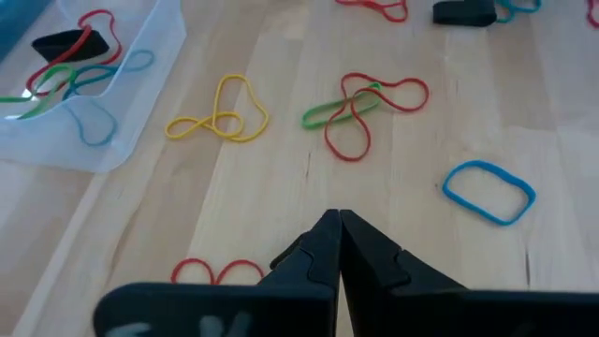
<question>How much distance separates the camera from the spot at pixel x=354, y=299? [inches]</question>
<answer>3.3 inches or so.</answer>
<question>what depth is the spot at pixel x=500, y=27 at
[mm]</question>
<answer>Around 318 millimetres.</answer>
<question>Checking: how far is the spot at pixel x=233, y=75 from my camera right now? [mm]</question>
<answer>Close to 283 millimetres.</answer>
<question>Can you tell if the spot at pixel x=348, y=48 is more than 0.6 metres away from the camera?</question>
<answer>No</answer>
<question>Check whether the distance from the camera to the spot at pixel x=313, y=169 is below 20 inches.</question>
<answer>Yes</answer>
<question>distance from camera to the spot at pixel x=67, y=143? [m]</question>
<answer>Approximately 0.209 metres.</answer>
